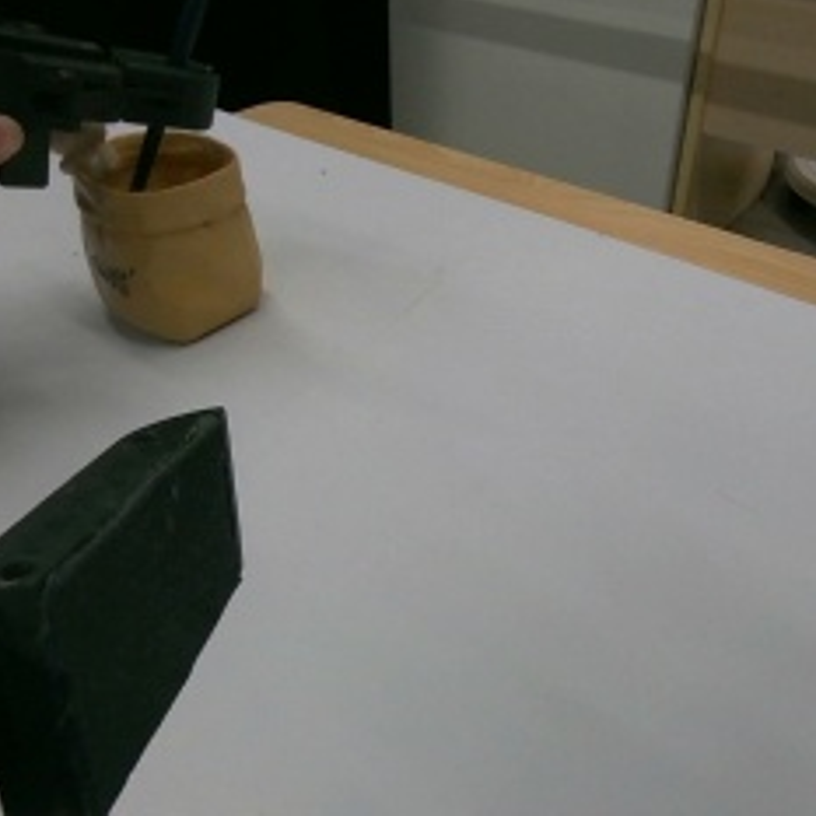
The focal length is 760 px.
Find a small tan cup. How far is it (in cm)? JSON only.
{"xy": [173, 239], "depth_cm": 33.0}
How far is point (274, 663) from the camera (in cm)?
23.0
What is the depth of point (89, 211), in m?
0.333
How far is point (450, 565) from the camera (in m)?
0.262
